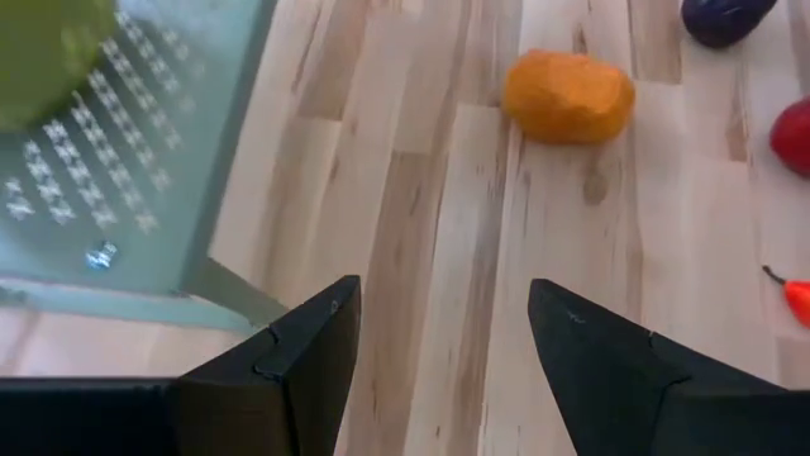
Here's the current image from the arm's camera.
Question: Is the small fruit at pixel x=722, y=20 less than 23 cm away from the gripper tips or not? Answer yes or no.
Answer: No.

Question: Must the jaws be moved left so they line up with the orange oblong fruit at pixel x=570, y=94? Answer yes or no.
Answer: No.

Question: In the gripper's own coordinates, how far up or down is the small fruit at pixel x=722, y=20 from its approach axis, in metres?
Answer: Up by 0.101 m.

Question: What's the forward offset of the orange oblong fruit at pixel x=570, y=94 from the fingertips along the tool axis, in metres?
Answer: Approximately 0.193 m.

